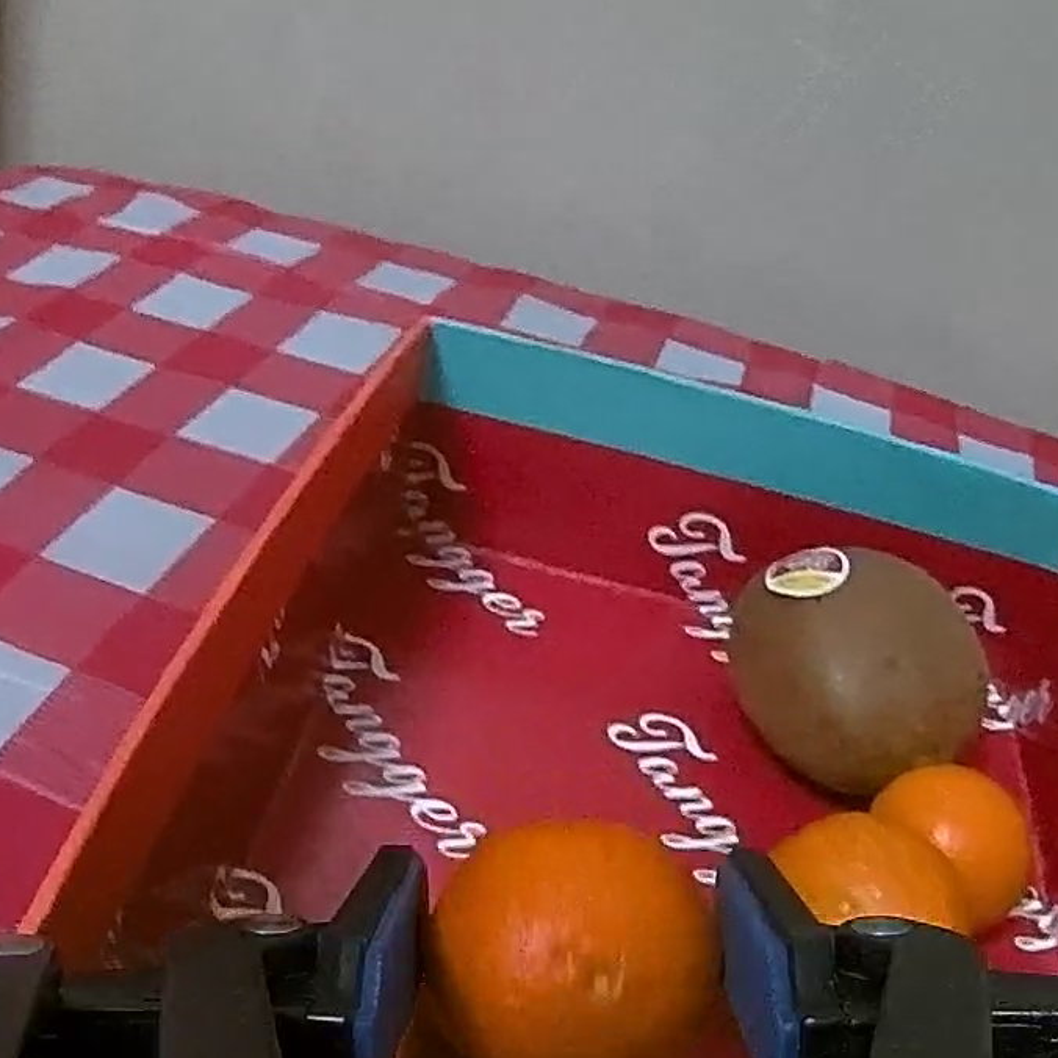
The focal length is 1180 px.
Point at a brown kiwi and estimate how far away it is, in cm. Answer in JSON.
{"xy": [858, 673], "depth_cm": 21.5}
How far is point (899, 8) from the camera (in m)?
0.383
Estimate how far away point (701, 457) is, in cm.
26.0
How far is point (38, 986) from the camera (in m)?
0.087
